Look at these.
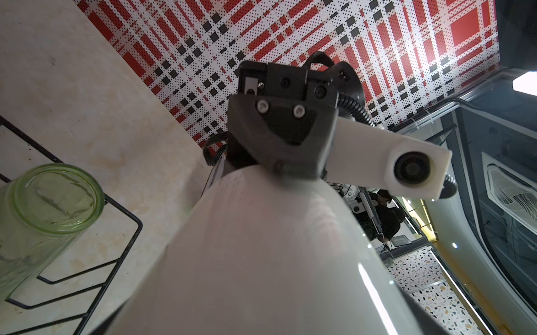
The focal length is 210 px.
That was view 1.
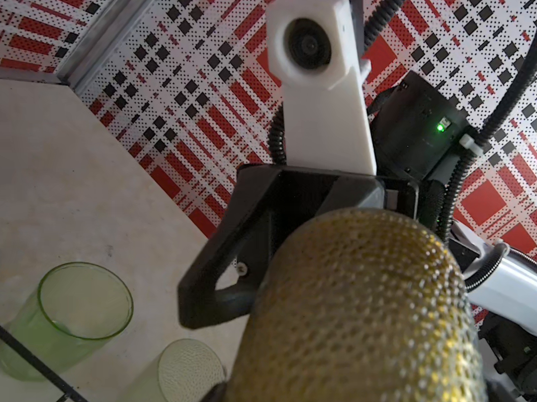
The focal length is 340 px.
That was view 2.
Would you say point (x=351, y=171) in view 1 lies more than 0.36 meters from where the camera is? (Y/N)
N
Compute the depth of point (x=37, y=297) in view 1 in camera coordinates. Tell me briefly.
Looks like 0.252 meters.
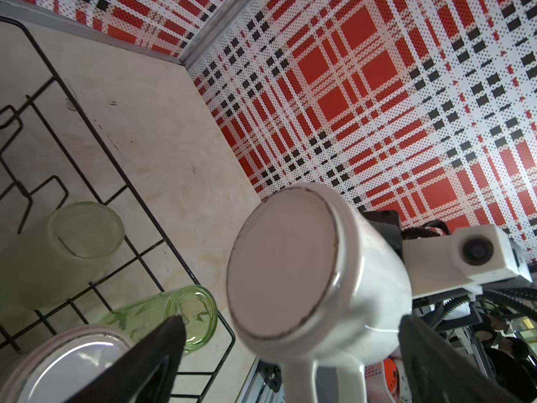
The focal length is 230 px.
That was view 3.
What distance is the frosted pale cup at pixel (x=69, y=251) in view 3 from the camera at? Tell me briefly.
0.213 meters.
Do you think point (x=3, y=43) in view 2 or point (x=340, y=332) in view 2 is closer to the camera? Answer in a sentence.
Point (x=340, y=332) in view 2 is in front.
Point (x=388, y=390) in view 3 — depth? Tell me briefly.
Close to 0.668 meters.
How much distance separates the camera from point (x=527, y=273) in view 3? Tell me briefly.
0.139 meters or so.
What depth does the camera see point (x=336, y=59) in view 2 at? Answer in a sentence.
That's 0.143 meters.
